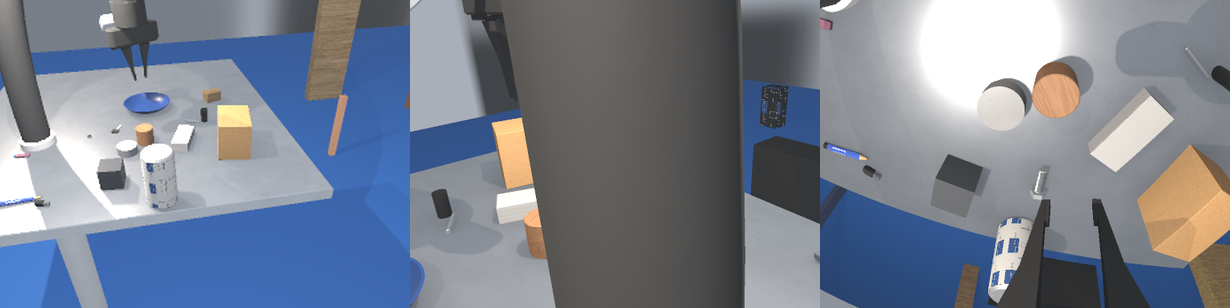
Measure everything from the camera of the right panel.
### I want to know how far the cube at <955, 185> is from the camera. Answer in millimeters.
about 316 millimeters

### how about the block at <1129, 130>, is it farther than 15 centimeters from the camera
yes

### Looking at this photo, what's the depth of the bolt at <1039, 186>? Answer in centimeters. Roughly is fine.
about 35 centimeters

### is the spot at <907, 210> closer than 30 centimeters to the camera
no

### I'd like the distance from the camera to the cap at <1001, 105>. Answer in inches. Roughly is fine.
about 11 inches

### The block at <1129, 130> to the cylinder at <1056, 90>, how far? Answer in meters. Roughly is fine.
about 0.10 meters

